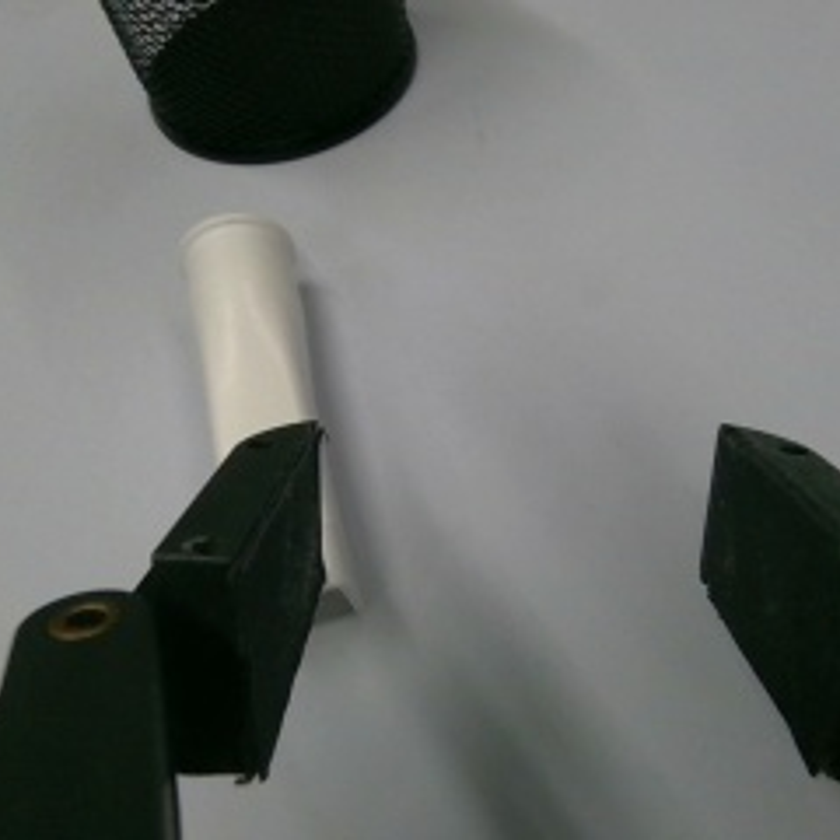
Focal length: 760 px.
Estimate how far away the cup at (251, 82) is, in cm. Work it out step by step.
Physical size ≈ 7.2 cm
Edge pixels: (141, 82), (407, 82)
Size in the image = 407 - 141 = 266 px
Distance = focal length · physical size / size in the image = 760 · 7.2 / 266 = 20.6 cm
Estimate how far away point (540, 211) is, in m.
0.192
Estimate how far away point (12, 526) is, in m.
0.163
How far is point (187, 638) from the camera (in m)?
0.070
